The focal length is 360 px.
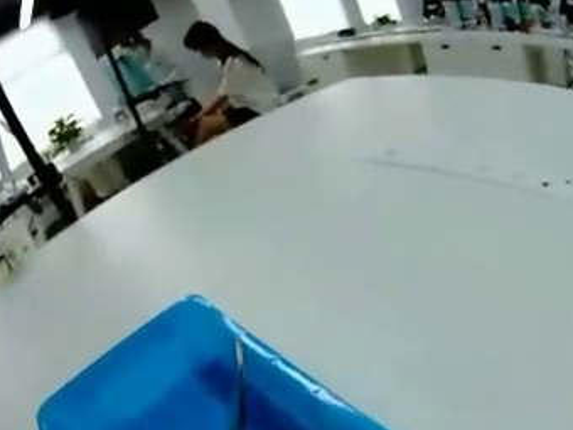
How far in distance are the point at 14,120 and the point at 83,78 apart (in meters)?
3.768

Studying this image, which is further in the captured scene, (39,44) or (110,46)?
(39,44)

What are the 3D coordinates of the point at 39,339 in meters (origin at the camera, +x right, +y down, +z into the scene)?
(-0.264, 0.125, 0.297)

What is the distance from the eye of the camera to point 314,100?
2.968 ft

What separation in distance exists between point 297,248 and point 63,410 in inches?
8.92

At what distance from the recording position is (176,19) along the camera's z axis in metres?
4.077

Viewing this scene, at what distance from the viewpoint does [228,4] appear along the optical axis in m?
3.408

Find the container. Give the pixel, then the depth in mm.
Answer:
(133, 417), 176 mm

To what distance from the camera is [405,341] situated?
19.5cm

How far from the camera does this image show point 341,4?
5405 mm

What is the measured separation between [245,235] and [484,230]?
0.755 ft

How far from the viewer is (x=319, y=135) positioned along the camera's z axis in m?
0.598

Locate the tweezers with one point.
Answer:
[241, 402]

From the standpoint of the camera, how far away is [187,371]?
0.199 metres

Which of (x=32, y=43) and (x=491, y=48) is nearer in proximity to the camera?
(x=491, y=48)

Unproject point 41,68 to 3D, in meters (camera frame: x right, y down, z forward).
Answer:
(-2.758, -1.927, 3.250)

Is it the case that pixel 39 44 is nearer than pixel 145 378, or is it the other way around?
pixel 145 378

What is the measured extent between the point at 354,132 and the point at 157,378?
48.5 cm

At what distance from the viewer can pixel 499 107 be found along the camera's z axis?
541 millimetres
